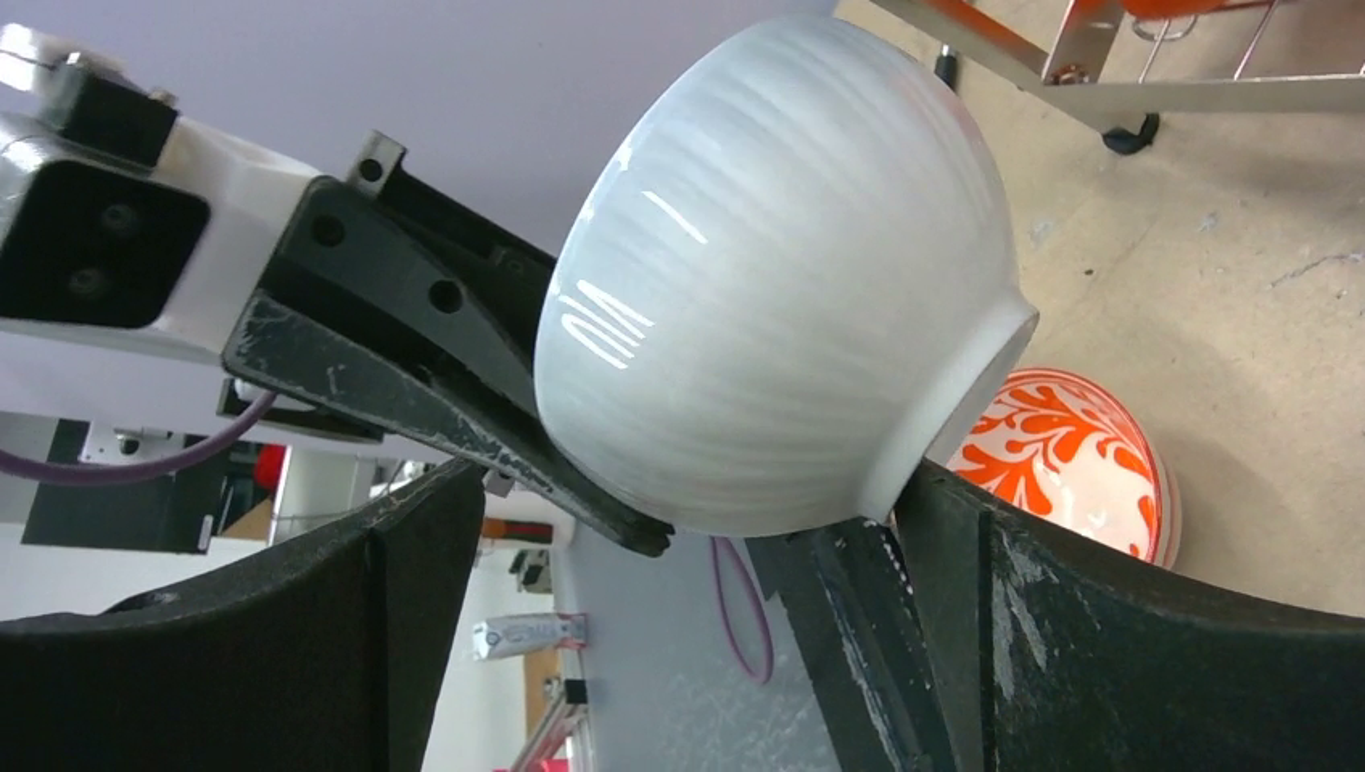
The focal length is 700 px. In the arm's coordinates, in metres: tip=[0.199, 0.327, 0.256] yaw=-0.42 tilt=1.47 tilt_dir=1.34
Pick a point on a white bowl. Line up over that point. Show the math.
White bowl: pixel (789, 317)
Spot straight below the gripper: (1301, 571)
Gap right in the image: about 0.049 m, after correcting for the viewing angle (in raw pixels, the point is left of the landing spot)
Gap up in the image: about 0.009 m
Image right, in the arm's axes = (cos(yaw), sin(yaw)) = (cos(-0.42), sin(-0.42)) = (0.913, -0.408)
Image up, in the arm's axes = (-sin(yaw), cos(yaw)) = (0.408, 0.913)
Move = gap right * image right + gap up * image up = 0.049 * (0.913, -0.408) + 0.009 * (0.408, 0.913) = (0.048, -0.012) m
New position = tip + move = (0.199, 0.327) + (0.048, -0.012) = (0.247, 0.315) m
Length of the move = sqrt(0.048^2 + (-0.012)^2) = 0.049 m
Lined up to begin with (within 0.02 m)? 0.049 >= 0.02, so no
